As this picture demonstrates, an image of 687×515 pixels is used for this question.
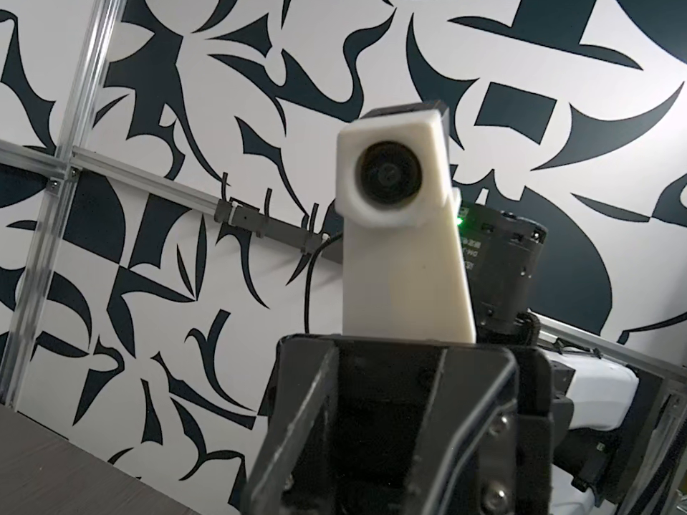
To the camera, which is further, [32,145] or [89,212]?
[89,212]

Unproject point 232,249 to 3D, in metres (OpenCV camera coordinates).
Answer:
(-0.190, -0.012, 0.794)

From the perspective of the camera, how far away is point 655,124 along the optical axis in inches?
29.20

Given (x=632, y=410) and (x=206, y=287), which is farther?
(x=206, y=287)

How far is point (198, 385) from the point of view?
792mm

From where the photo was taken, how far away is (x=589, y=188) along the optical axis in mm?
746

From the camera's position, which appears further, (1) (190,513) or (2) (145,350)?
(2) (145,350)

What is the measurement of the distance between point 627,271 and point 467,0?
42.7cm

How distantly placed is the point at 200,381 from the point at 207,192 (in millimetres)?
304

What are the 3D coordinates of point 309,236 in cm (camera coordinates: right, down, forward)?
(-5.7, -3.0, 75.5)

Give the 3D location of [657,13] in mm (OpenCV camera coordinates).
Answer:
(408, -300, 749)

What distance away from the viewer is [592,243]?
2.435 ft

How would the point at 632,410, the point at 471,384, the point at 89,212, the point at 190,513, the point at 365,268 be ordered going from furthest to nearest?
the point at 89,212
the point at 190,513
the point at 632,410
the point at 365,268
the point at 471,384

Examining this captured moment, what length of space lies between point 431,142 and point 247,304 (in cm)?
67.1

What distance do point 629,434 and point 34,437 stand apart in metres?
0.821

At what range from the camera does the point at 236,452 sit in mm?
779

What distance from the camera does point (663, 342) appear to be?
727 mm

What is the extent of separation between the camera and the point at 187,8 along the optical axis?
819 millimetres

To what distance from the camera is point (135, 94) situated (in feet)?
2.704

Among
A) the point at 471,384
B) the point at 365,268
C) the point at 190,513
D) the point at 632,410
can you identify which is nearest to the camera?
the point at 471,384

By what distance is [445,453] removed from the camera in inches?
4.50

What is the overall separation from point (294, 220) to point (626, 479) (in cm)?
52.4

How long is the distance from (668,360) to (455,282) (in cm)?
68.6
